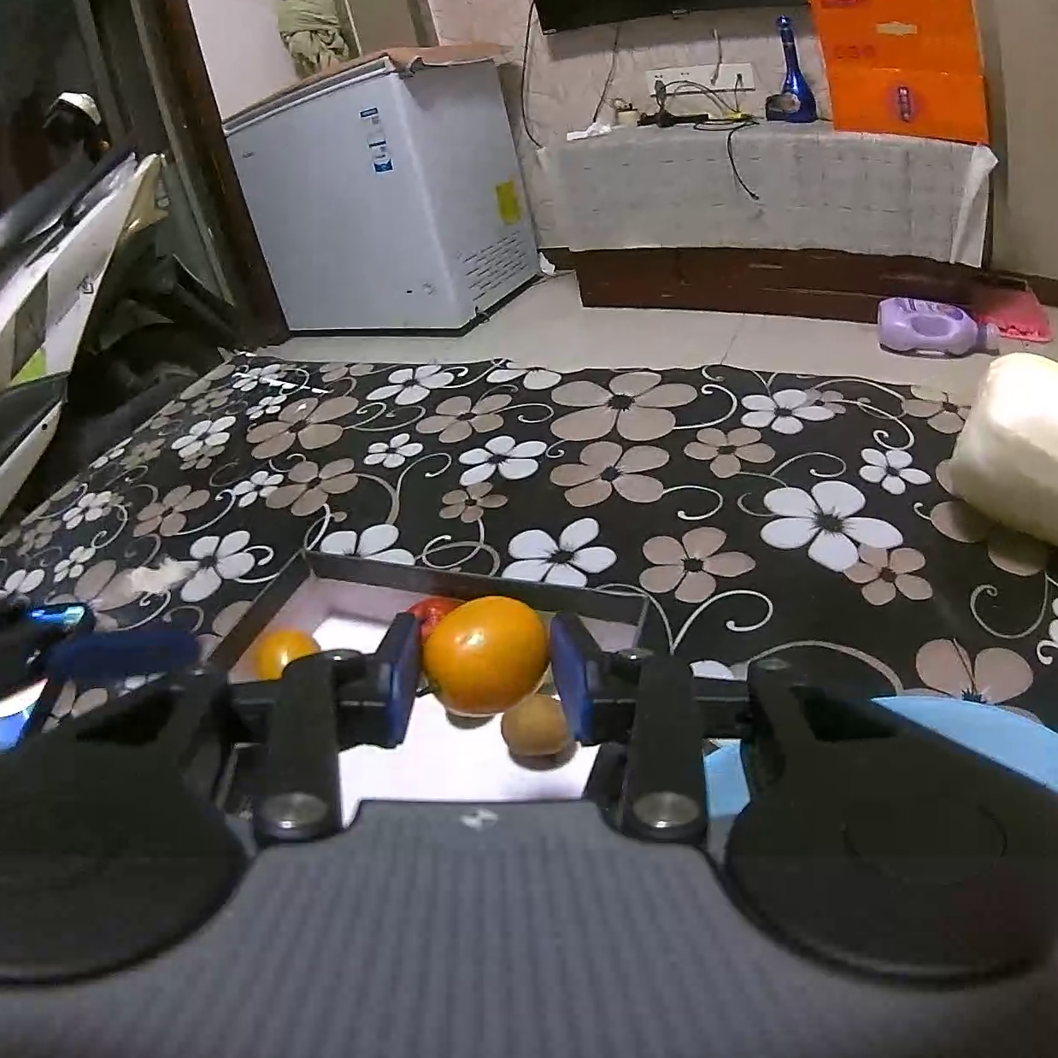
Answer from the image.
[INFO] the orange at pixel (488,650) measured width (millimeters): 27
